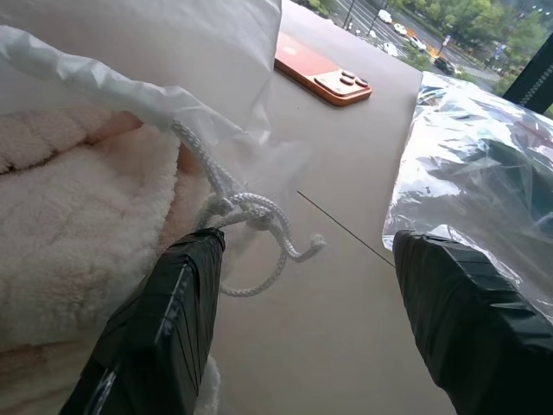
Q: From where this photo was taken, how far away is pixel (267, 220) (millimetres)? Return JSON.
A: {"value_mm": 106}
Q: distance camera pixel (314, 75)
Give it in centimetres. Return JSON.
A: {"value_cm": 35.9}
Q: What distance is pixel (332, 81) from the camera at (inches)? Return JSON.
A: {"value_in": 14.1}
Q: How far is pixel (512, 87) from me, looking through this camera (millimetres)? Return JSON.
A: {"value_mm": 674}
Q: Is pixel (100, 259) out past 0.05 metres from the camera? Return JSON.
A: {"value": true}
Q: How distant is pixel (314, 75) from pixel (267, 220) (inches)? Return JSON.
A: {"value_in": 11.6}
